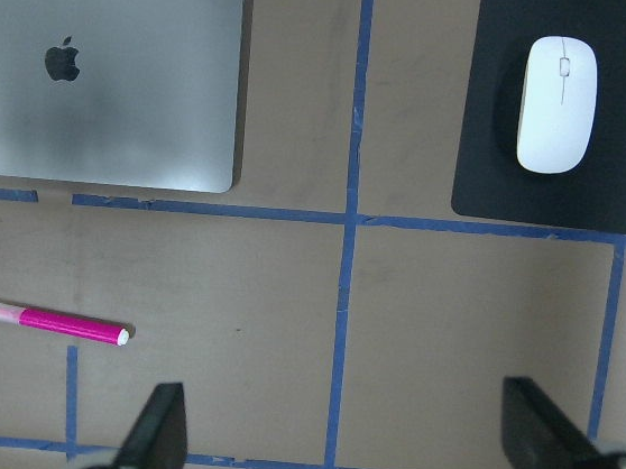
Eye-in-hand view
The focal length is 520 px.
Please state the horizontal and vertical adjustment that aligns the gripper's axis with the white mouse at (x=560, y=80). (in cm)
Move the gripper 19.6 centimeters right and 12.8 centimeters up.
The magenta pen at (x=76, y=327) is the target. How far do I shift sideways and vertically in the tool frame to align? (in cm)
The in-plane displacement from the gripper axis to the magenta pen at (x=76, y=327) amounts to 21.7 centimeters left and 8.8 centimeters down.
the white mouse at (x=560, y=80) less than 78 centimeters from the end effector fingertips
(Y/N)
Y.
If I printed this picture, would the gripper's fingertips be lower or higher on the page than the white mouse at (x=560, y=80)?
The gripper's fingertips are lower in the picture.
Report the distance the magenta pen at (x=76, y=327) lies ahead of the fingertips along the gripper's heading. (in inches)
Around 12.0 inches to go.
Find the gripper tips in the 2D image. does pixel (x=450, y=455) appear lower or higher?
Pixel (x=450, y=455) is lower in the 2D image.
